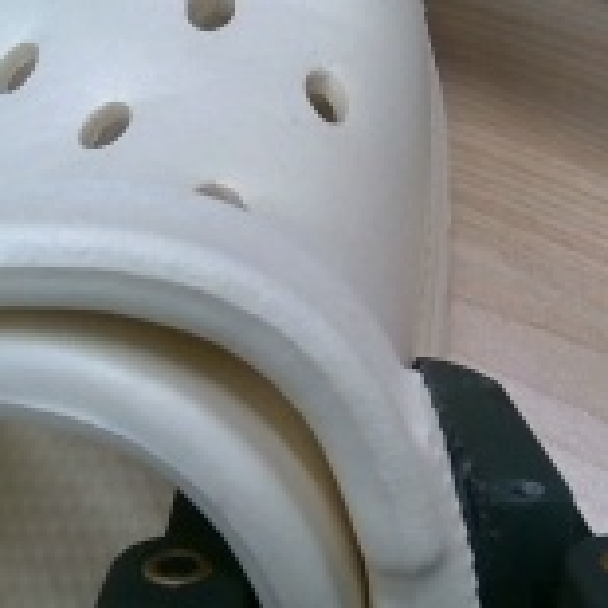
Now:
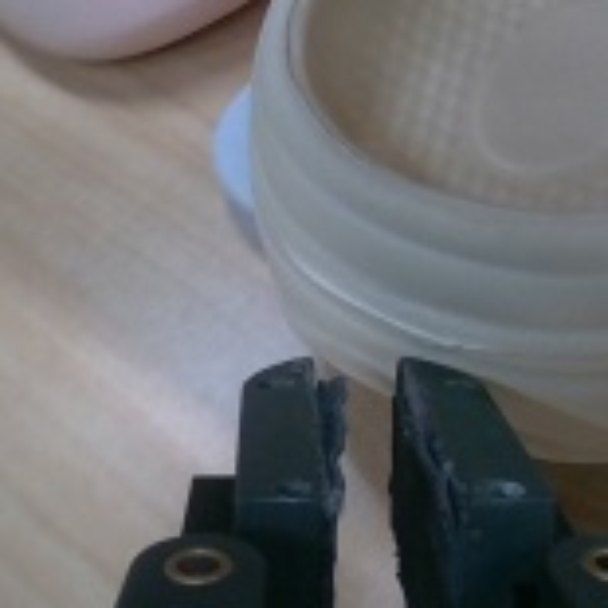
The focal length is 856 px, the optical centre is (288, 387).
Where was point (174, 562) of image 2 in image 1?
on the gripper
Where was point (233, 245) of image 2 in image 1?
out of view
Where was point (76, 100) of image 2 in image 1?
out of view
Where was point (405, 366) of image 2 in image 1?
moved
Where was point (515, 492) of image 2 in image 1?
on the gripper
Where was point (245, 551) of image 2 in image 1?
on the gripper
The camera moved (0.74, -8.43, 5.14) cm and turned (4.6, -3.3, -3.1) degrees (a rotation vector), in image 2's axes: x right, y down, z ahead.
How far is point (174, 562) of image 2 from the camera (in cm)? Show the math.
In image 1: it moves with the camera, so can't triangulate
Estimated depth ≈ 7.4 cm
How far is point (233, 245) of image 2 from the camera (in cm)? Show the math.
In image 1: out of view, so can't triangulate
Estimated depth ≈ 17.3 cm
